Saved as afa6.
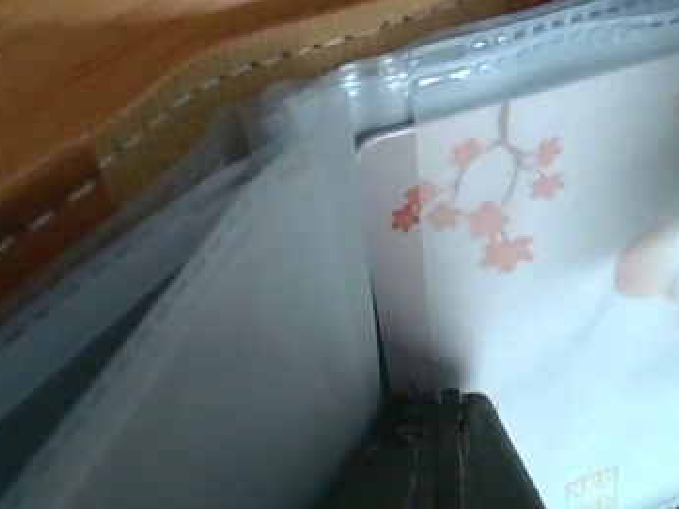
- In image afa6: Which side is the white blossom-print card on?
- Right.
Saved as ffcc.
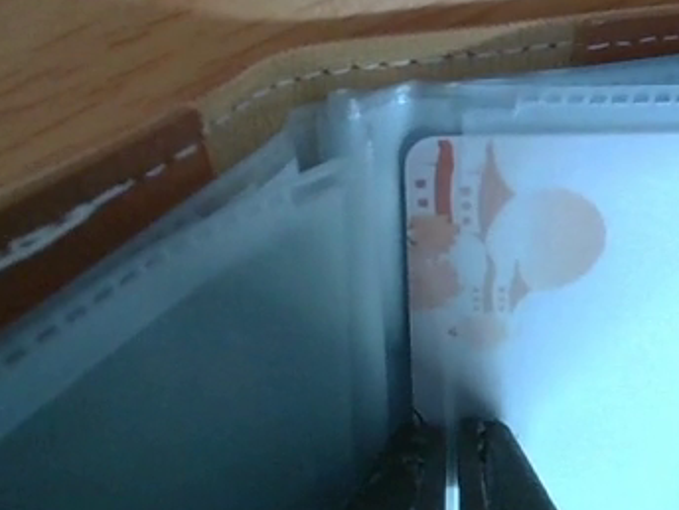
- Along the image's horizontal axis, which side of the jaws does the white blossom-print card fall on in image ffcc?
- Right.
